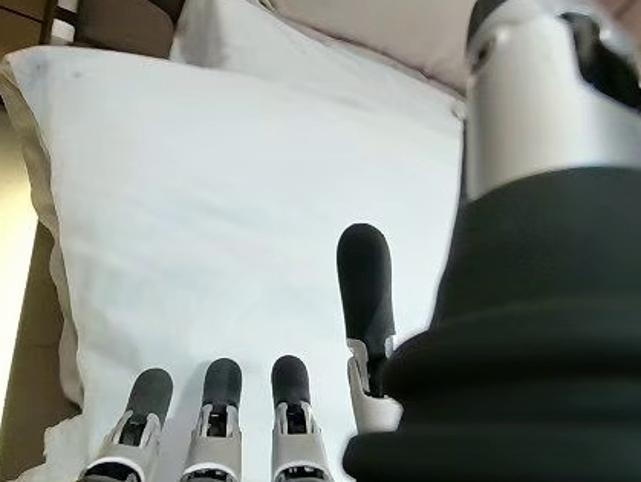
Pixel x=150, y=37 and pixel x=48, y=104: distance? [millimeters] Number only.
577
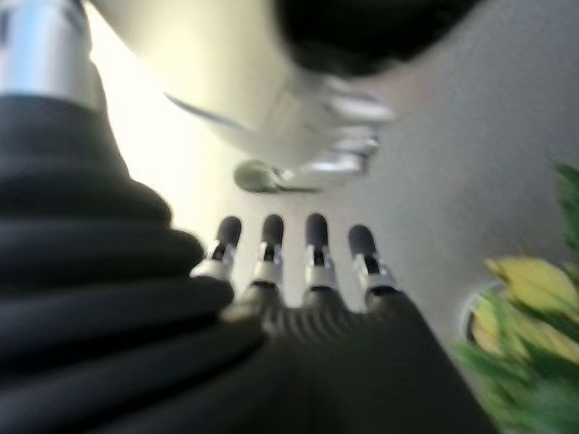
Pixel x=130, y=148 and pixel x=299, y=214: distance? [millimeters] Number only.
353
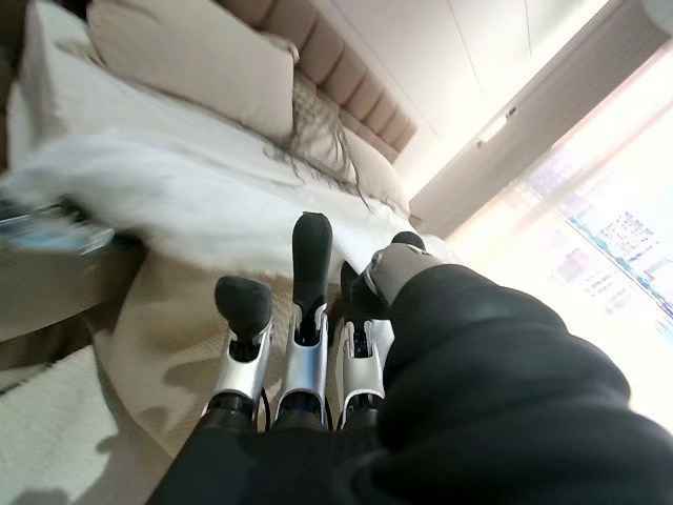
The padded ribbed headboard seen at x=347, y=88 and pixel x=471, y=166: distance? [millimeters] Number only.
1534
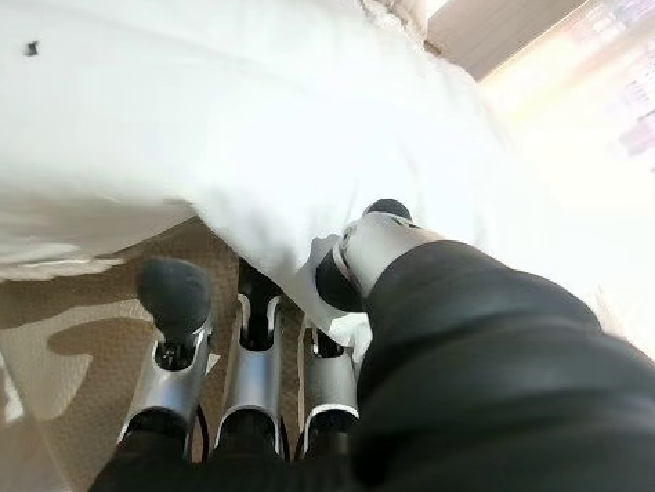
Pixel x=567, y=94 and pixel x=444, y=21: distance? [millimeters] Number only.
786
